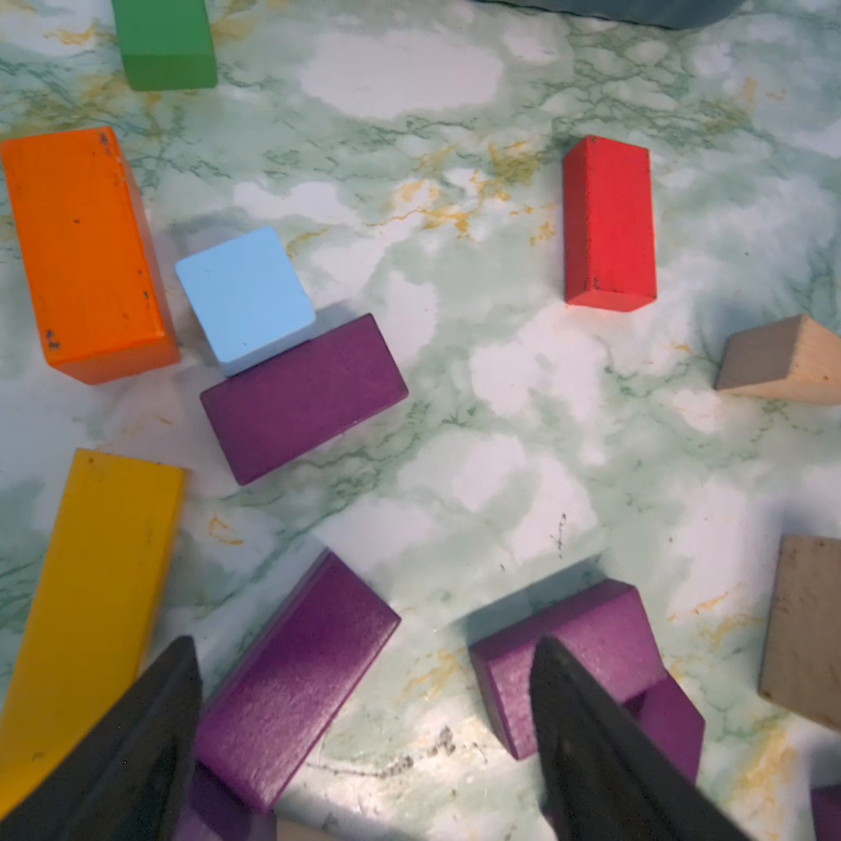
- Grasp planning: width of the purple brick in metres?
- roughly 0.031 meters
